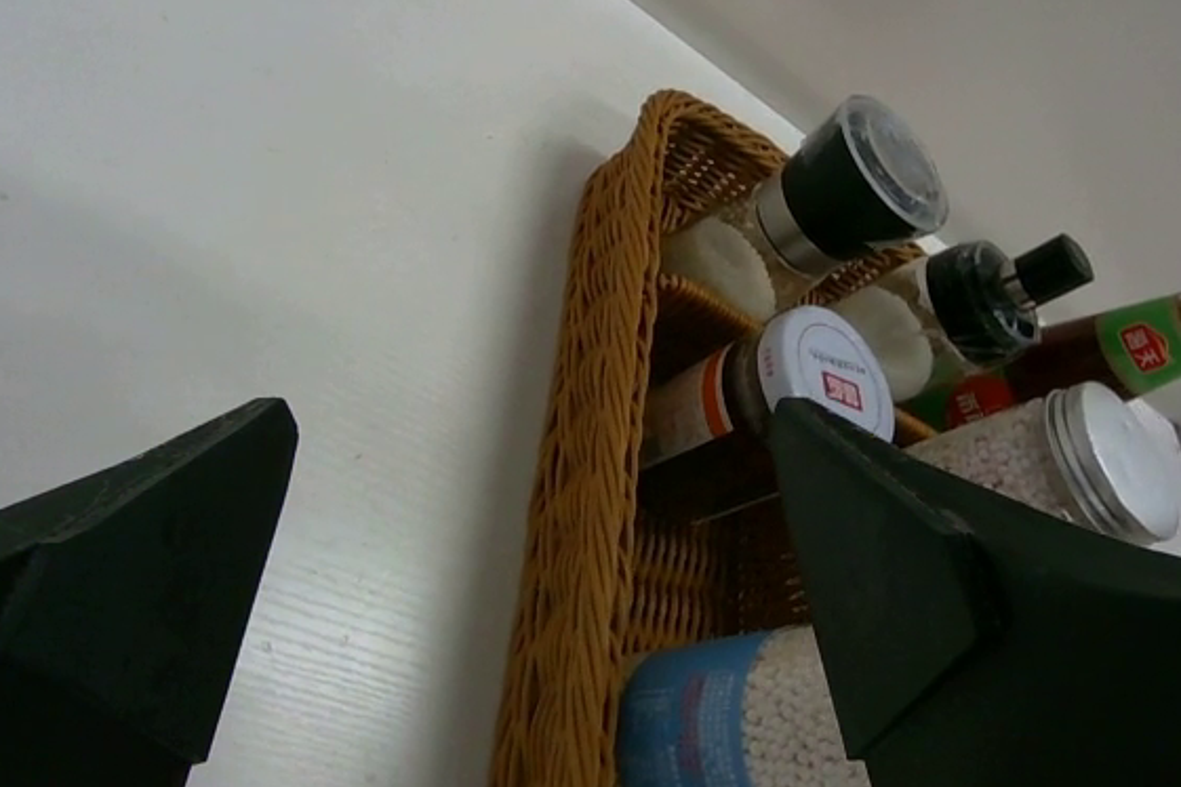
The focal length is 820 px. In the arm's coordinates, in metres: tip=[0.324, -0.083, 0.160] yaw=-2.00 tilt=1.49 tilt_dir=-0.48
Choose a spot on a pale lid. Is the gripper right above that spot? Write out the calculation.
Pale lid: at (815, 358)
Spot straight below the gripper: (258, 602)
Error right in the picture ≈ 0.145 m
Error up in the picture ≈ 0.084 m
Picture right, in the arm's axes = (cos(yaw), sin(yaw)) = (cos(-2.00), sin(-2.00)) = (-0.416, -0.909)
Picture up, in the arm's axes = (-sin(yaw), cos(yaw)) = (0.909, -0.416)
Move = error right × picture right + error up × picture up = 0.145 × (-0.416, -0.909) + 0.084 × (0.909, -0.416) = (0.016, -0.167) m
Goal = tip + move = (0.324, -0.083) + (0.016, -0.167) = (0.340, -0.250) m
Distance to move = √(0.016² + (-0.167)²) = 0.168 m
Lined up (within 0.02 m)? 0.168 ≥ 0.02, so no
